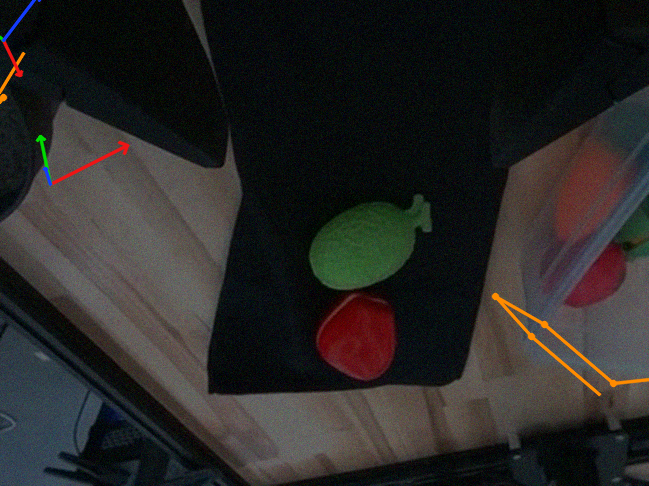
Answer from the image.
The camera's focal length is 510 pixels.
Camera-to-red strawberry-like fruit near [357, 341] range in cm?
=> 36.1 cm
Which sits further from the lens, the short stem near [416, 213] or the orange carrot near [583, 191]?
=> the short stem
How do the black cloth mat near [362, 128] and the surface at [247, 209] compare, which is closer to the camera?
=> the black cloth mat near [362, 128]
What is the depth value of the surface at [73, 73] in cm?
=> 7.1 cm
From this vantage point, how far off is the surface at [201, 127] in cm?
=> 10.1 cm
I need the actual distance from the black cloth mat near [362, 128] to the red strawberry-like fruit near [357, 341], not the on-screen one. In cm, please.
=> 15.2 cm
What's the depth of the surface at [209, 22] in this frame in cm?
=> 25.3 cm
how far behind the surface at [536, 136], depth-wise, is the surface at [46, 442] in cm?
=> 216.0 cm
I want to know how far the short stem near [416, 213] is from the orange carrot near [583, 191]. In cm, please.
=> 9.8 cm
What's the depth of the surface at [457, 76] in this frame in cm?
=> 26.3 cm
